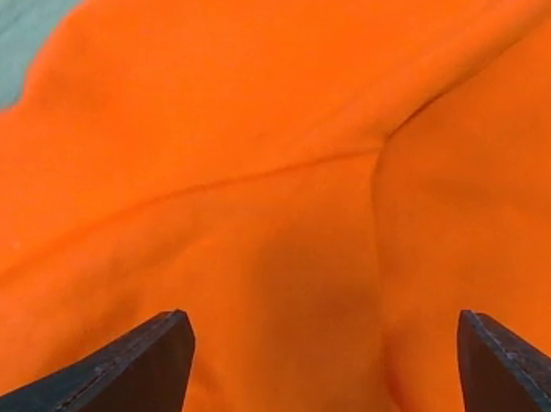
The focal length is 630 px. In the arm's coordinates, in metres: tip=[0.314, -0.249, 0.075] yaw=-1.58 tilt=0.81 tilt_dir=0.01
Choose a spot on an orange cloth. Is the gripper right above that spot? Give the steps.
Orange cloth: pixel (377, 101)
Going straight down, the gripper lands at: (332, 293)
Error right in the image ≈ 0.014 m
Error up in the image ≈ 0.059 m
Image right, in the arm's axes = (cos(yaw), sin(yaw)) = (cos(-1.58), sin(-1.58)) = (-0.009, -1.000)
Image up, in the arm's axes = (-sin(yaw), cos(yaw)) = (1.000, -0.009)
Move = error right * image right + error up * image up = 0.014 * (-0.009, -1.000) + 0.059 * (1.000, -0.009) = (0.059, -0.015) m
New position = tip + move = (0.314, -0.249) + (0.059, -0.015) = (0.373, -0.264) m
Length of the move = sqrt(0.059^2 + (-0.015)^2) = 0.061 m
Lined up (within 0.02 m)? 0.061 >= 0.02, so no
